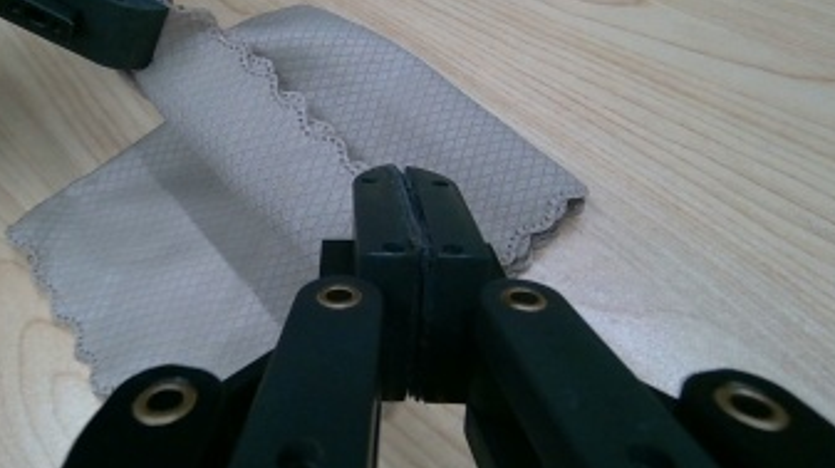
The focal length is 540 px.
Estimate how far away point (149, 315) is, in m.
0.152
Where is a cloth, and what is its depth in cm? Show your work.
Location: (172, 243)
Endpoints: (30, 255), (466, 98)
Size in pixels = sqrt((466 - 30)^2 + (255 - 98)^2) = 463 px
Physical size: about 14.6 cm
Depth = focal length * physical size / size in pixels = 540 * 14.6 / 463 = 17.0 cm
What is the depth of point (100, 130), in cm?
20.0
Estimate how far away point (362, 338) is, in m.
0.061
